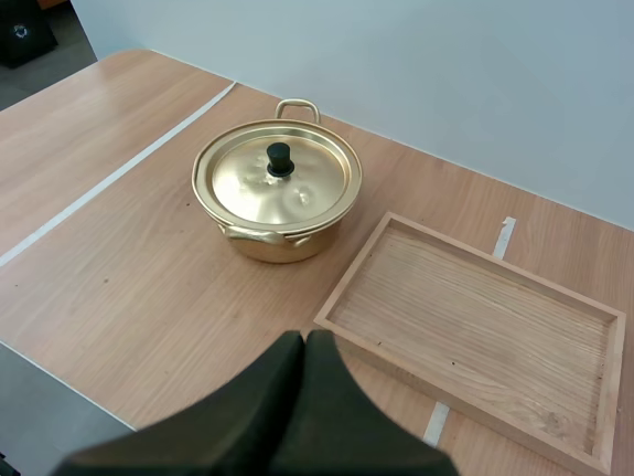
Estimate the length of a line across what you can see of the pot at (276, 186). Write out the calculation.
True size ≈ 16.9 cm
Edge pixels: (238, 126), (328, 245)
Size in pixels = √((328 − 238)² + (245 − 126)²) = 149 px
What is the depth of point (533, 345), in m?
0.401
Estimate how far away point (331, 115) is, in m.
0.618
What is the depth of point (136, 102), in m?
0.609
